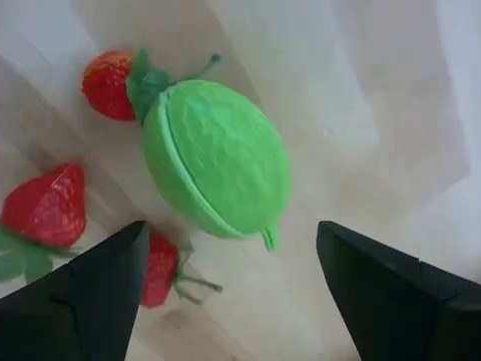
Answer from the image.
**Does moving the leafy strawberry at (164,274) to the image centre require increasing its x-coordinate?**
yes

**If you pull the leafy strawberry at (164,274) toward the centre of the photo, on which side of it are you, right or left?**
right

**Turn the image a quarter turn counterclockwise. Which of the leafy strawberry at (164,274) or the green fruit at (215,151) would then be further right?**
the leafy strawberry

